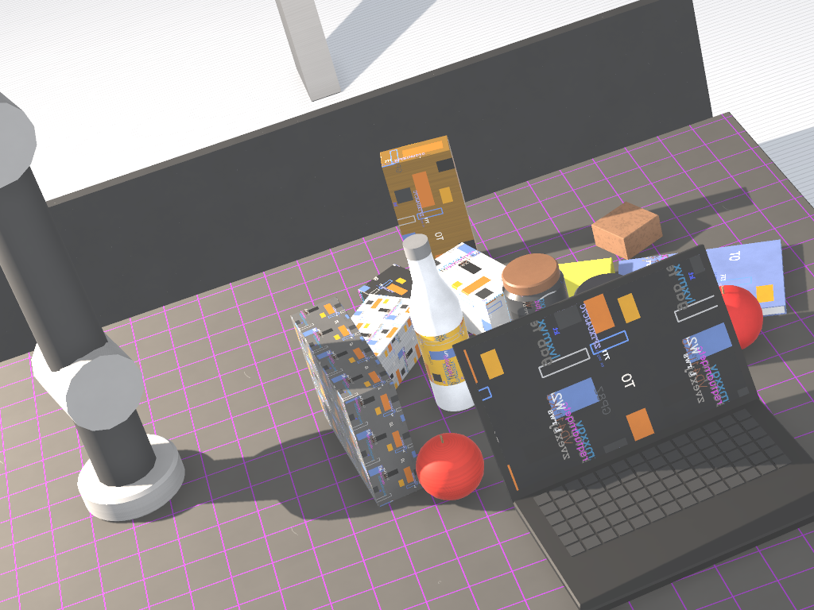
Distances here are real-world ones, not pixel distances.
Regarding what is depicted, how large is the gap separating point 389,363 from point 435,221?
239 millimetres

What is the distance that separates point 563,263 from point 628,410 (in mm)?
402

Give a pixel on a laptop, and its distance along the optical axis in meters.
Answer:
(636, 433), 2.146 meters

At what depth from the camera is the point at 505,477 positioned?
2.124 meters

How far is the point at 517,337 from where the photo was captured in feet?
6.942

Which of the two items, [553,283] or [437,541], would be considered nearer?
[437,541]

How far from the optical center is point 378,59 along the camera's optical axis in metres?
4.859

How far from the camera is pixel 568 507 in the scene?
2097mm

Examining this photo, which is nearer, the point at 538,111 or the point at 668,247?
the point at 668,247

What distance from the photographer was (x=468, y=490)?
2144mm

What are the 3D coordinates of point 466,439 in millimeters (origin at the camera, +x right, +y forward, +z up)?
(67, 2153, -152)

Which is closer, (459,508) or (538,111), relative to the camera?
(459,508)

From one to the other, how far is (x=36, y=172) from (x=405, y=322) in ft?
8.640

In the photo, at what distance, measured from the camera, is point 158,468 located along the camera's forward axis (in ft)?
7.535

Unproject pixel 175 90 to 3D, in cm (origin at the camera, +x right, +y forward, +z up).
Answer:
(-60.6, 499.3, 56.0)

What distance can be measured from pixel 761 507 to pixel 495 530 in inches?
11.55

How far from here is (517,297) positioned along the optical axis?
89.46 inches

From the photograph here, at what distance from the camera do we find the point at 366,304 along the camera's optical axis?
2.423m
